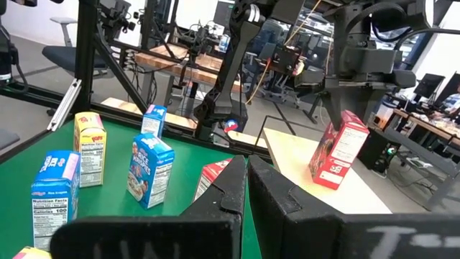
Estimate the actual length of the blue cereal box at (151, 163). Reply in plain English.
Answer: I'd say 134 millimeters.
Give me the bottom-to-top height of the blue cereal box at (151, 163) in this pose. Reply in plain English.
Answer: I'd say 124 millimeters.
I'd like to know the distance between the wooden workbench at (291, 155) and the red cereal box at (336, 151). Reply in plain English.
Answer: About 115 millimeters apart.
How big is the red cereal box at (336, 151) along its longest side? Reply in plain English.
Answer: Estimated 132 millimeters.
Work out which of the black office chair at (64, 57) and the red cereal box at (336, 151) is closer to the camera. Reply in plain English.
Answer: The nearer one is the red cereal box.
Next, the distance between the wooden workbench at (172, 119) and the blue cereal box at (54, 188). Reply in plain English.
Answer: roughly 543 millimeters
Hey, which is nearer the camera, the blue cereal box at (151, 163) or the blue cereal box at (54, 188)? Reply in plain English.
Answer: Closer: the blue cereal box at (54, 188)
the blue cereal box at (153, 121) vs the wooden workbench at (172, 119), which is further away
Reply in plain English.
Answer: Looks like the wooden workbench.
